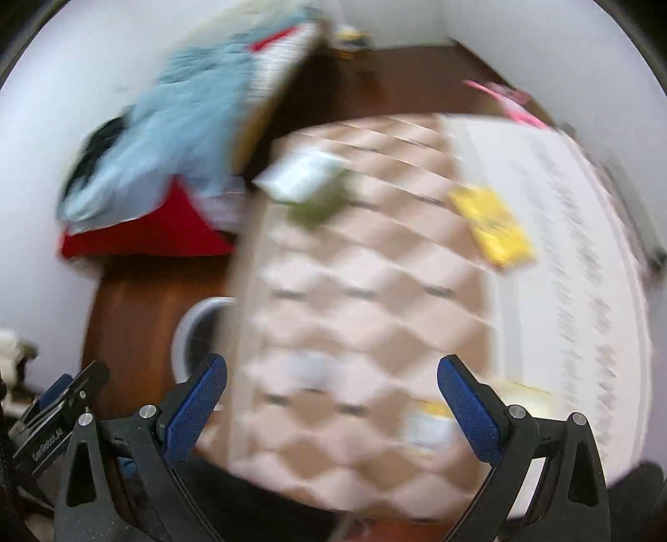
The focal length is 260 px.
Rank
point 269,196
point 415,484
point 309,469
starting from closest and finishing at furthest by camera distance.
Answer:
point 415,484, point 309,469, point 269,196

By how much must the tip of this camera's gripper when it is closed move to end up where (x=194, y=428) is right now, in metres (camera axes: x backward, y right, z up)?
(0.059, -0.050, -0.015)

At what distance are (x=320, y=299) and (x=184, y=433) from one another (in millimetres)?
219

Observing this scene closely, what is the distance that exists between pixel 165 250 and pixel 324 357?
0.926 metres

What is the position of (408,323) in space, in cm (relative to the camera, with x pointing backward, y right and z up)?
(-24.0, 7.4, -3.9)

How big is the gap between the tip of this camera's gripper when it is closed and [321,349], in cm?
13.0

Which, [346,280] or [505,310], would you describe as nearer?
[505,310]

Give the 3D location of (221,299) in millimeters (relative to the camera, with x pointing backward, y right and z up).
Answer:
(-521, -237, -34)

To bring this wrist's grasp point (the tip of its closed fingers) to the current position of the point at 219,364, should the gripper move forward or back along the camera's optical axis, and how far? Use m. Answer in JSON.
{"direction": "back", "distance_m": 0.031}

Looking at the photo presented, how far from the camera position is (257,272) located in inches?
12.50

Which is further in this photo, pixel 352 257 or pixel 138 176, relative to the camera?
pixel 138 176

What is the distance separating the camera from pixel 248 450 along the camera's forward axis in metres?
0.230

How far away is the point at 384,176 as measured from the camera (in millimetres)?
321

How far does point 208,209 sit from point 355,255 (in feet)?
1.670

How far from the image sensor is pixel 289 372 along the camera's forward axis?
10.03 inches

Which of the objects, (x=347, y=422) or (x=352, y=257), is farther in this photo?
(x=352, y=257)

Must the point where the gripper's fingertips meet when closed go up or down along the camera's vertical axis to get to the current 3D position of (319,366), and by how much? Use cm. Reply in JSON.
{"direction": "down", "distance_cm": 4.7}

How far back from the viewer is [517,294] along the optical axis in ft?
0.700

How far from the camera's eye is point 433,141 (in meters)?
0.324

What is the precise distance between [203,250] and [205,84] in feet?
1.964

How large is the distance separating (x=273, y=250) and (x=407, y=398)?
0.235m

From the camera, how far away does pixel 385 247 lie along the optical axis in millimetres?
279

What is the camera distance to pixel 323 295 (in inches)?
10.96

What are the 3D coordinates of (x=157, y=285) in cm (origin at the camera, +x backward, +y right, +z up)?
(-103.0, -83.6, -1.1)

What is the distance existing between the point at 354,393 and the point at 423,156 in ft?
1.041

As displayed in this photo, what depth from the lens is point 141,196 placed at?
1.773 ft

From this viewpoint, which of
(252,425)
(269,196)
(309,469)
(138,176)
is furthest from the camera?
(138,176)
